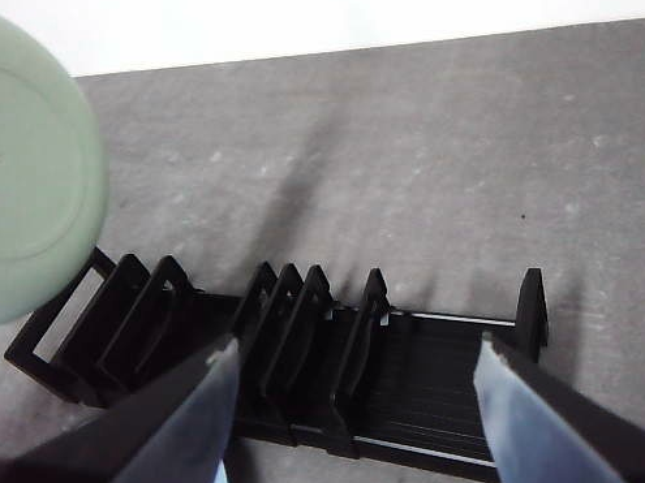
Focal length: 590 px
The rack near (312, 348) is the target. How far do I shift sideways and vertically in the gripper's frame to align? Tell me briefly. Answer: The gripper should go 3.6 centimetres left and 17.3 centimetres down.
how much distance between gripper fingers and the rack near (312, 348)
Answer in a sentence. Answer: The straight-line distance between the gripper tips and the rack near (312, 348) is 32.9 centimetres.
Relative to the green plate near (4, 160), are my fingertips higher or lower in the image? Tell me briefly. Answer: In the image, the fingertips appear lower than the green plate near (4, 160).
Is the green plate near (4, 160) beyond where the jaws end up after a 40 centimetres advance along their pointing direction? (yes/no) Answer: no
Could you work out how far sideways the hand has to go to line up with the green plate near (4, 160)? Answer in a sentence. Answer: Measured sideways from the fingers, the position of the green plate near (4, 160) is 20.9 centimetres left.
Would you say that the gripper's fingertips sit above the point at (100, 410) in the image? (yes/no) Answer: Yes.
